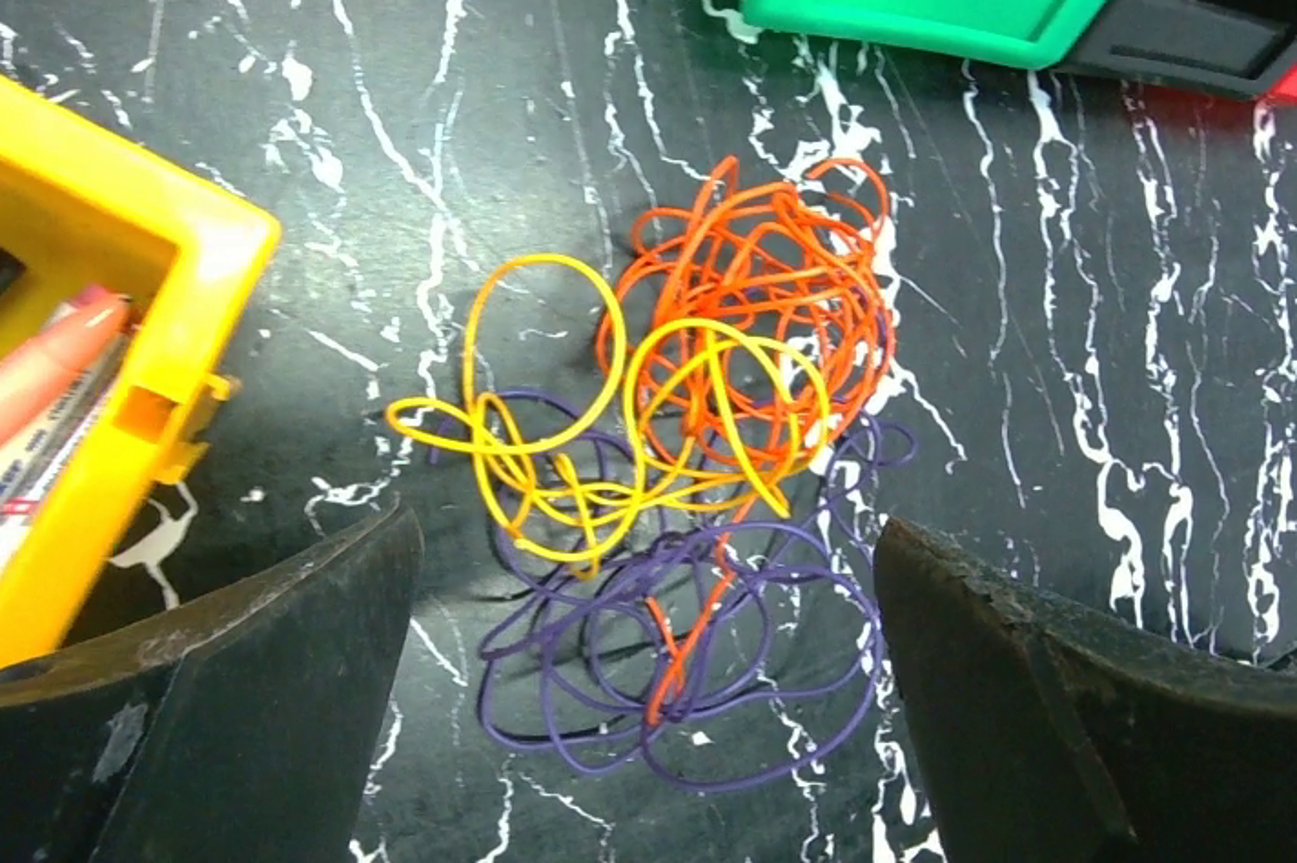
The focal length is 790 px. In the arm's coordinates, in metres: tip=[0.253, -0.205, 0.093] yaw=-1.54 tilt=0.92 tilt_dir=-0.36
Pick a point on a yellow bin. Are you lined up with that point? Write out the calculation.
Yellow bin: pixel (112, 221)
Spot straight below the gripper: (534, 491)
Error right in the image ≈ -0.084 m
Error up in the image ≈ 0.052 m
Image right, in the arm's axes = (cos(yaw), sin(yaw)) = (cos(-1.54), sin(-1.54)) = (0.031, -1.000)
Image up, in the arm's axes = (-sin(yaw), cos(yaw)) = (1.000, 0.031)
Move = error right · image right + error up · image up = -0.084 · (0.031, -1.000) + 0.052 · (1.000, 0.031) = (0.049, 0.086) m
New position = tip + move = (0.253, -0.205) + (0.049, 0.086) = (0.302, -0.119) m
Distance to move = √(0.049² + 0.086²) = 0.099 m
Lined up (within 0.02 m)? 0.099 ≥ 0.02, so no
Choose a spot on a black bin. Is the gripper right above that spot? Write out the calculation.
Black bin: pixel (1199, 39)
Spot straight below the gripper: (534, 491)
Error right in the image ≈ 0.237 m
Error up in the image ≈ 0.153 m
Image right, in the arm's axes = (cos(yaw), sin(yaw)) = (cos(-1.54), sin(-1.54)) = (0.031, -1.000)
Image up, in the arm's axes = (-sin(yaw), cos(yaw)) = (1.000, 0.031)
Move = error right · image right + error up · image up = 0.237 · (0.031, -1.000) + 0.153 · (1.000, 0.031) = (0.160, -0.232) m
New position = tip + move = (0.253, -0.205) + (0.160, -0.232) = (0.413, -0.437) m
Distance to move = √(0.160² + (-0.232)²) = 0.282 m
Lined up (within 0.02 m)? 0.282 ≥ 0.02, so no
